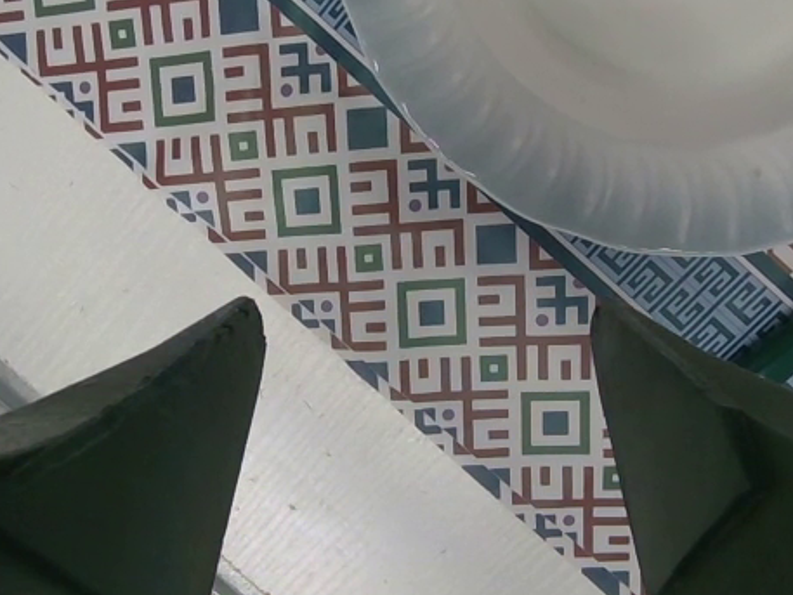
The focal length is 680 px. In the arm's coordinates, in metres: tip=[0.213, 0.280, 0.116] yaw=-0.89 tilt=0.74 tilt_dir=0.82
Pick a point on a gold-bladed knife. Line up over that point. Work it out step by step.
Gold-bladed knife: pixel (776, 358)
Going straight down, the gripper lands at: (466, 242)
Gap right in the image ~ 0.107 m
Gap up in the image ~ -0.036 m
Image right, in the arm's axes = (cos(yaw), sin(yaw)) = (cos(-0.89), sin(-0.89)) = (0.629, -0.777)
Image up, in the arm's axes = (-sin(yaw), cos(yaw)) = (0.777, 0.629)
Move = gap right * image right + gap up * image up = 0.107 * (0.629, -0.777) + (-0.036) * (0.777, 0.629) = (0.039, -0.106) m
New position = tip + move = (0.213, 0.280) + (0.039, -0.106) = (0.252, 0.174) m
Length of the move = sqrt(0.039**2 + (-0.106)**2) = 0.113 m
Lined up already (within 0.02 m)? 0.113 >= 0.02, so no
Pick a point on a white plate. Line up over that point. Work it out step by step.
White plate: pixel (684, 30)
Going straight down, the gripper lands at: (466, 242)
Gap right in the image ~ 0.070 m
Gap up in the image ~ 0.072 m
Image right, in the arm's axes = (cos(yaw), sin(yaw)) = (cos(-0.89), sin(-0.89)) = (0.629, -0.777)
Image up, in the arm's axes = (-sin(yaw), cos(yaw)) = (0.777, 0.629)
Move = gap right * image right + gap up * image up = 0.070 * (0.629, -0.777) + 0.072 * (0.777, 0.629) = (0.100, -0.009) m
New position = tip + move = (0.213, 0.280) + (0.100, -0.009) = (0.313, 0.271) m
Length of the move = sqrt(0.100**2 + (-0.009)**2) = 0.100 m
Lined up already (within 0.02 m)? 0.100 >= 0.02, so no
